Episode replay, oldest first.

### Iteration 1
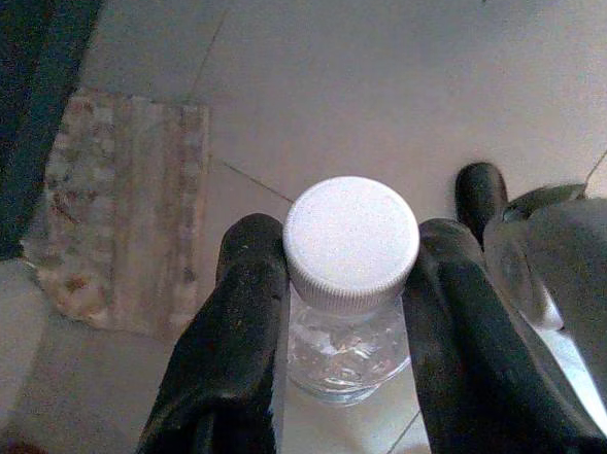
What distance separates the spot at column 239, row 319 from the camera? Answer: approximately 2.5 in
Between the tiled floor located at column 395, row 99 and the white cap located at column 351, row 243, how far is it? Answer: approximately 23.2 in

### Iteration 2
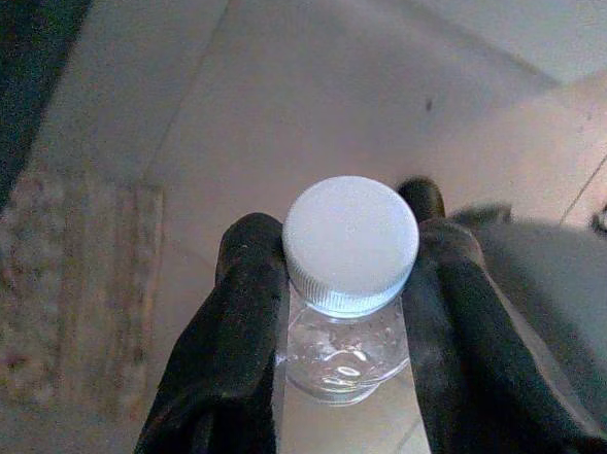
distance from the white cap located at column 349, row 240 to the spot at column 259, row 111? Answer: approximately 23.8 in
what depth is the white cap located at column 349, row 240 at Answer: approximately 3.3 in
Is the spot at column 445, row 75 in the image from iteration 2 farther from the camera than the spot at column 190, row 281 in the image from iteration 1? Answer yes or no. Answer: no
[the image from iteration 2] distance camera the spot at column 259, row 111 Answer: approximately 25.8 in
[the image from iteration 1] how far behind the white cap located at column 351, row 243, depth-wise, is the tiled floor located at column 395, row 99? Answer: approximately 21.3 in
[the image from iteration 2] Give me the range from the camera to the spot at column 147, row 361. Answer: approximately 29.5 in
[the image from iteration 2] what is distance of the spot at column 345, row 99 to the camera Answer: approximately 24.8 in
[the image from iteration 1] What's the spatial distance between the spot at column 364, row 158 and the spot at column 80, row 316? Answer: approximately 24.2 in
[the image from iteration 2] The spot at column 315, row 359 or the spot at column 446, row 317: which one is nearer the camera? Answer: the spot at column 446, row 317
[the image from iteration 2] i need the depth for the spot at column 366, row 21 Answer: approximately 24.3 in
